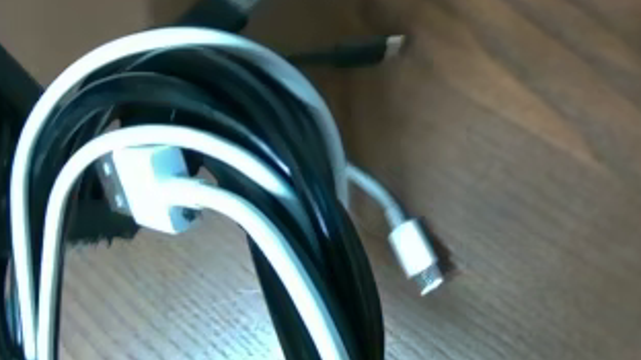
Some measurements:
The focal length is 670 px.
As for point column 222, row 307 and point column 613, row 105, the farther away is point column 222, row 307.
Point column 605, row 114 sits 0.21 metres from the camera.
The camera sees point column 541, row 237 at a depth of 0.21 metres.
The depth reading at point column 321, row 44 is 0.25 metres.
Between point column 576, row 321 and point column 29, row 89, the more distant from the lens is point column 576, row 321.
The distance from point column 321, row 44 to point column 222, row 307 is 0.11 metres.
